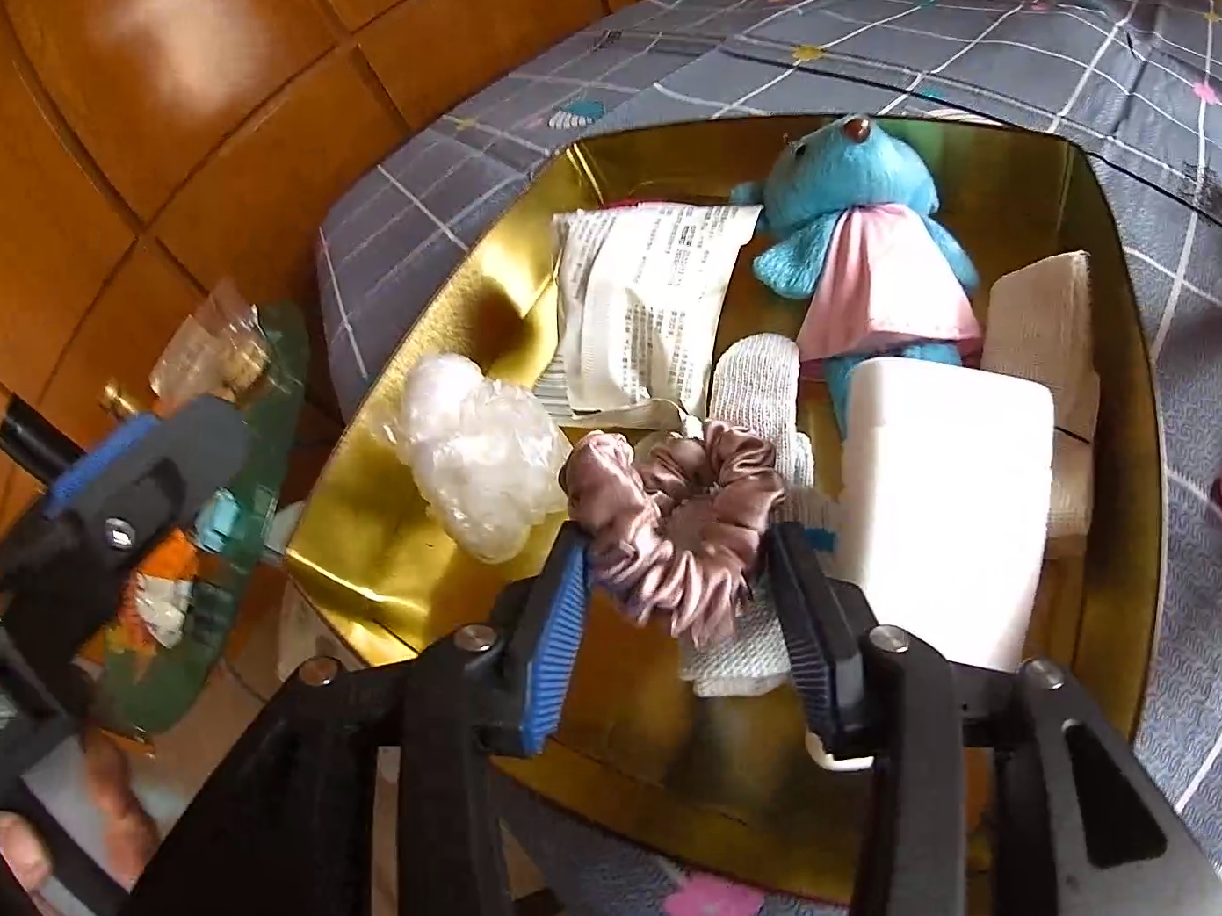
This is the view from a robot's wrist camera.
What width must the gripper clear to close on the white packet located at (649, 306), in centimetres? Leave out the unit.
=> 5.9
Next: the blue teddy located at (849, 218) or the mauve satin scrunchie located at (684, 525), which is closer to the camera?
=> mauve satin scrunchie
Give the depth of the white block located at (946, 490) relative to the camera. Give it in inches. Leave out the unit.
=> 4.4
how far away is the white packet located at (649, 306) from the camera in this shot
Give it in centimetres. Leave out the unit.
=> 18.3
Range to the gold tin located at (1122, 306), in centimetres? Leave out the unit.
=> 12.8
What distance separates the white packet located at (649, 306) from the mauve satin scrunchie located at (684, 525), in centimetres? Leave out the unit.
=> 8.4
